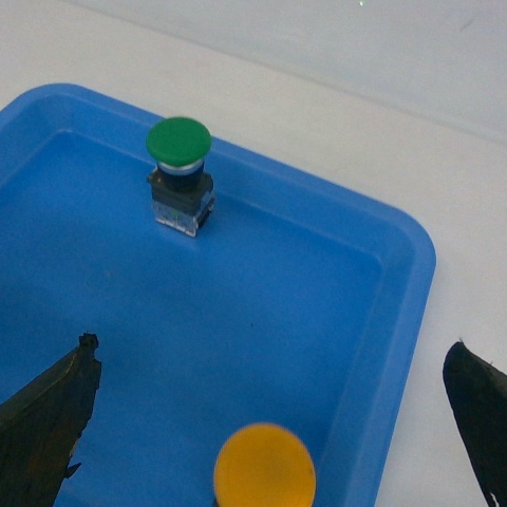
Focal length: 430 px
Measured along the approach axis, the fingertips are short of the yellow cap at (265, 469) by 2 cm.
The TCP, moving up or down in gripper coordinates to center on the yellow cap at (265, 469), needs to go 7 cm down.
